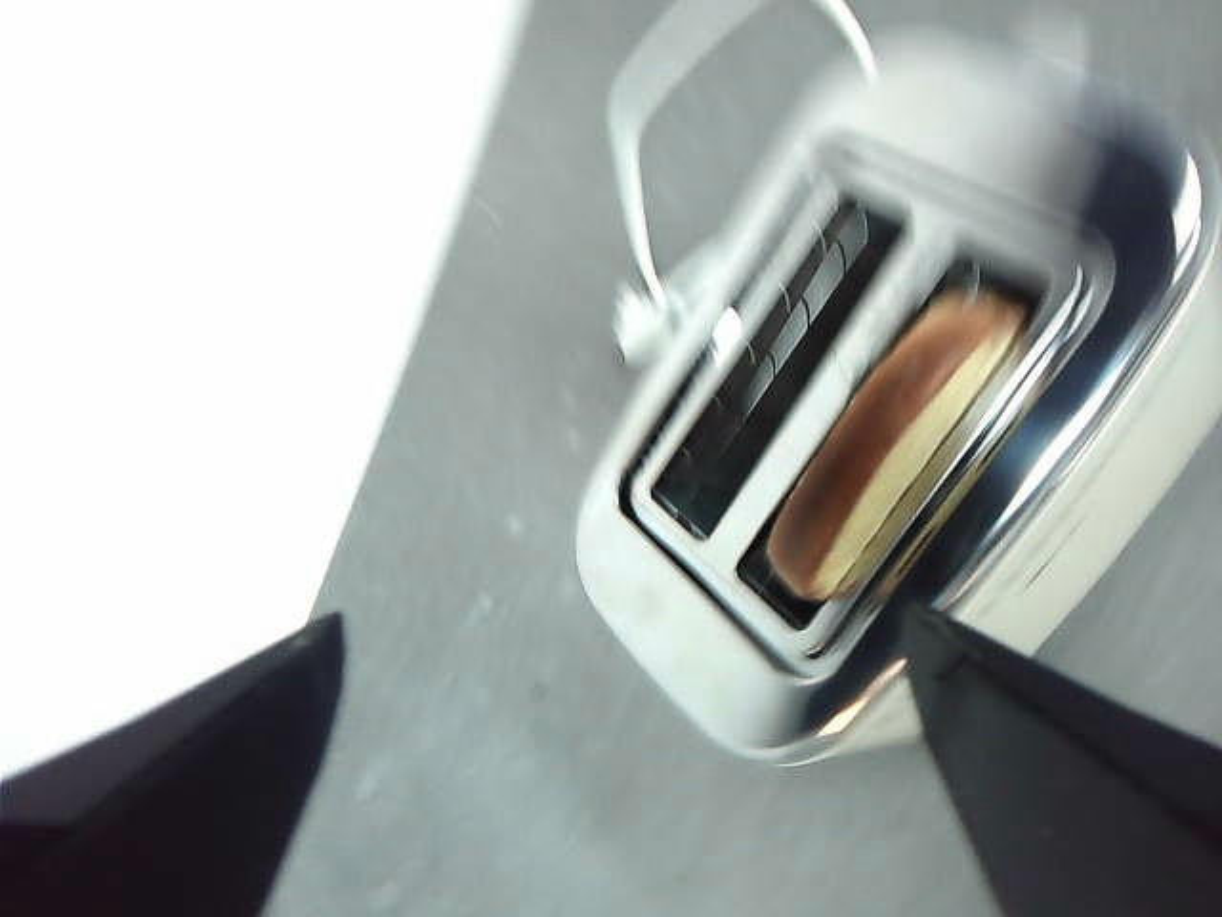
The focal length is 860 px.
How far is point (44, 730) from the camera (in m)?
0.654
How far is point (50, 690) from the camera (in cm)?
64.6
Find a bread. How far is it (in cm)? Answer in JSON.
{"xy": [913, 396], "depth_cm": 25.6}
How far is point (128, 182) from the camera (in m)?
0.550
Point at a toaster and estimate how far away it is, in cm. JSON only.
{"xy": [974, 170], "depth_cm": 28.5}
